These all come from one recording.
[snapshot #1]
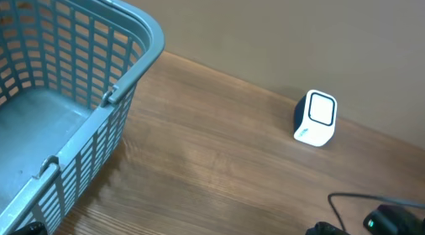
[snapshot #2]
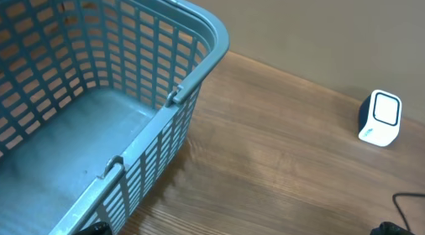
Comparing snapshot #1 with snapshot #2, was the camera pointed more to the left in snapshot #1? No
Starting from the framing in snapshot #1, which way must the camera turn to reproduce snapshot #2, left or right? Left
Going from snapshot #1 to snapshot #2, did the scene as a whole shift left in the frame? No
